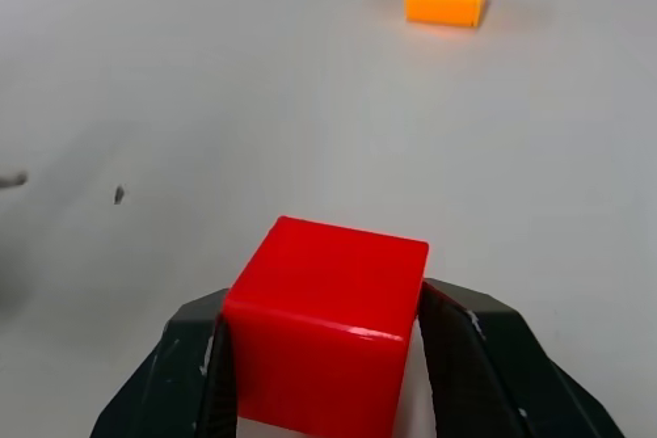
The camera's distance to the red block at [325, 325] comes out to 3.1 inches.
